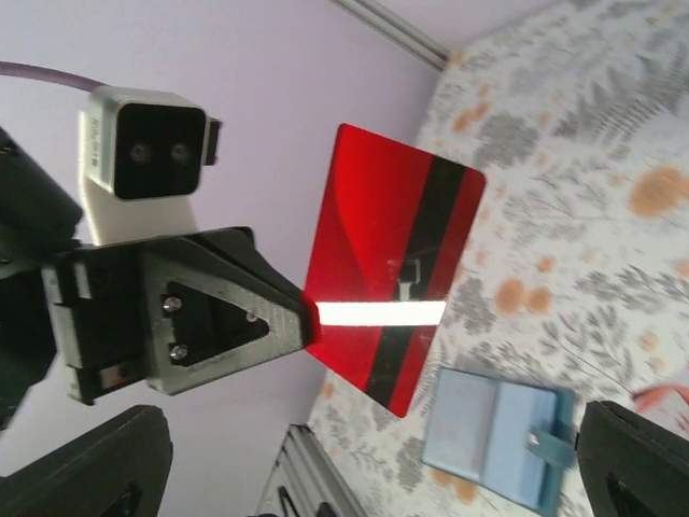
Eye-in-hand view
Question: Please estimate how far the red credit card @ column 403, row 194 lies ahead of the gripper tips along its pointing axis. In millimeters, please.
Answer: Approx. 57 mm.

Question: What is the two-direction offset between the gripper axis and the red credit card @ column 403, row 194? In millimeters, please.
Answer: The gripper should go 6 mm to the right and 32 mm up.

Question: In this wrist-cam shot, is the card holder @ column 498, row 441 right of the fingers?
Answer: Yes

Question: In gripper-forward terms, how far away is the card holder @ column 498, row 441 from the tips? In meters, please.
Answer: 0.247 m from the fingertips.

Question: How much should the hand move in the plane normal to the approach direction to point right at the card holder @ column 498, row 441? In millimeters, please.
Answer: To line the gripper up with the card holder @ column 498, row 441 in its own frame, it should move 112 mm to the right and 261 mm down.

